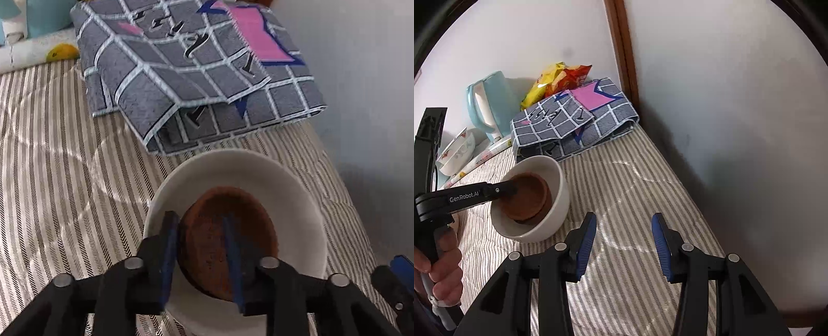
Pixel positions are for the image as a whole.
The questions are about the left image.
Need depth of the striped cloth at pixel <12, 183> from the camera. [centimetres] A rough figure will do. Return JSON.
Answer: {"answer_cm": 14}
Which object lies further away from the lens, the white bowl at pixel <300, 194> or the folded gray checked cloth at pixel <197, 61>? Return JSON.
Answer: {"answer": "folded gray checked cloth"}
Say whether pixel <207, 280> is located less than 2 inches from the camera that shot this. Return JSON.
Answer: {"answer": false}
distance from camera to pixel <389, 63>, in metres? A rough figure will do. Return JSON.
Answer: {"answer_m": 0.25}
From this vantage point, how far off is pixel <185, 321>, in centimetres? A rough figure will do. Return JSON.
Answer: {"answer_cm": 10}
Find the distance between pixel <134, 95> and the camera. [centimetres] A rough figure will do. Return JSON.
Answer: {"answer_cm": 15}
